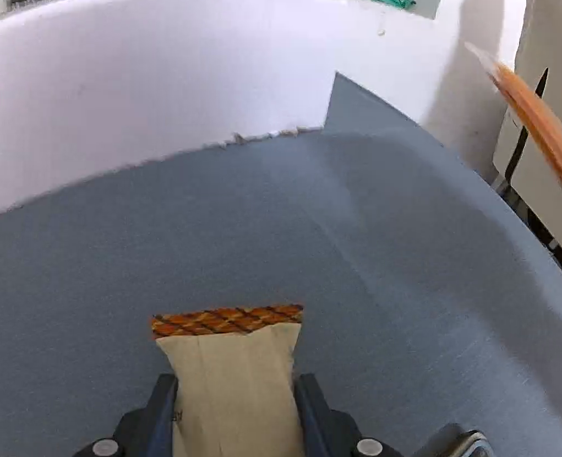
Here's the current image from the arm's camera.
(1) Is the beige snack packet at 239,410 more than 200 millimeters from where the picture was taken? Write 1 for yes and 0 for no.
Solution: 0
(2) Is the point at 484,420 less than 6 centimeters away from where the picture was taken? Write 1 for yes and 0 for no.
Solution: 0
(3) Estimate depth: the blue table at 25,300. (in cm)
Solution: It's 13.1 centimeters away.
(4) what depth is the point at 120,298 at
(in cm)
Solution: The point at 120,298 sits about 14.3 centimeters away.
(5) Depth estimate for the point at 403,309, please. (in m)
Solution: It's about 0.167 meters away.
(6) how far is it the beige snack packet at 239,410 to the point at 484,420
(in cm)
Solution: Around 12.8 centimeters.
